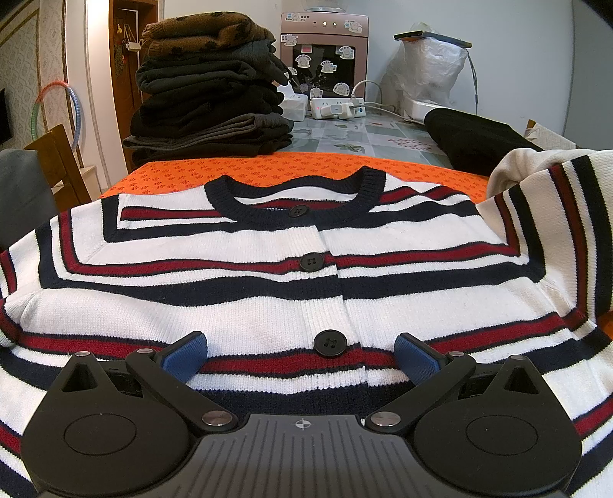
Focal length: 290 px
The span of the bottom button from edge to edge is 1.8 centimeters.
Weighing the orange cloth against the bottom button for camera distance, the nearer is the bottom button.
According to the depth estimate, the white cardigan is 16.9 centimeters from the camera.
